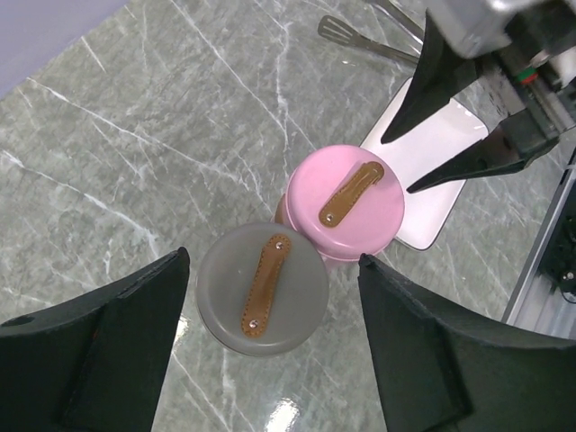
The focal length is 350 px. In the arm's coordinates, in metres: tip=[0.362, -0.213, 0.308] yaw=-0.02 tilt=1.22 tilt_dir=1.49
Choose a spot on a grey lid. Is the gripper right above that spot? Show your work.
Grey lid: pixel (225, 278)
Spot straight below the gripper: (250, 294)
Offset right in the picture ≈ -0.019 m
Offset up in the picture ≈ 0.012 m
Picture right, in the arm's axes = (cos(yaw), sin(yaw)) = (cos(-0.02), sin(-0.02)) = (1.000, -0.020)
Picture up, in the arm's axes = (-sin(yaw), cos(yaw)) = (0.020, 1.000)
Move = offset right · picture right + offset up · picture up = -0.019 · (1.000, -0.020) + 0.012 · (0.020, 1.000) = (-0.019, 0.012) m
Target = tip + move = (0.362, -0.213) + (-0.019, 0.012) = (0.343, -0.201) m
Distance to move = √((-0.019)² + 0.012²) = 0.022 m
Lined up (within 0.02 m)? 0.022 ≥ 0.02, so no
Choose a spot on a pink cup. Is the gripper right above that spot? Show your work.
Pink cup: pixel (343, 200)
Spot straight below the gripper: (250, 294)
Offset right in the picture ≈ 0.075 m
Offset up in the picture ≈ 0.083 m
Picture right, in the arm's axes = (cos(yaw), sin(yaw)) = (cos(-0.02), sin(-0.02)) = (1.000, -0.020)
Picture up, in the arm's axes = (-sin(yaw), cos(yaw)) = (0.020, 1.000)
Move = offset right · picture right + offset up · picture up = 0.075 · (1.000, -0.020) + 0.083 · (0.020, 1.000) = (0.077, 0.082) m
Target = tip + move = (0.362, -0.213) + (0.077, 0.082) = (0.439, -0.131) m
Distance to move = √(0.077² + 0.082²) = 0.112 m
Lined up (within 0.02 m)? 0.112 ≥ 0.02, so no
